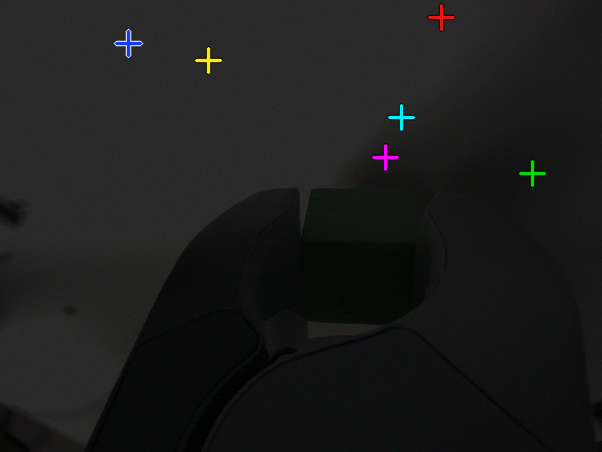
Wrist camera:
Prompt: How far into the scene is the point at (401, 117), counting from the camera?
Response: 19 centimeters

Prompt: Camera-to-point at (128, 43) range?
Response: 20 centimeters

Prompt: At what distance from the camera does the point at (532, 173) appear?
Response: 19 centimeters

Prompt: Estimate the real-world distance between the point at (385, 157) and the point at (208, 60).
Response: 11 centimeters

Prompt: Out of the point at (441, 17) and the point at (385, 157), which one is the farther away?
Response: the point at (385, 157)

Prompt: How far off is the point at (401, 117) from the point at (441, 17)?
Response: 5 centimeters

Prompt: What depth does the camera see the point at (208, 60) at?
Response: 19 centimeters

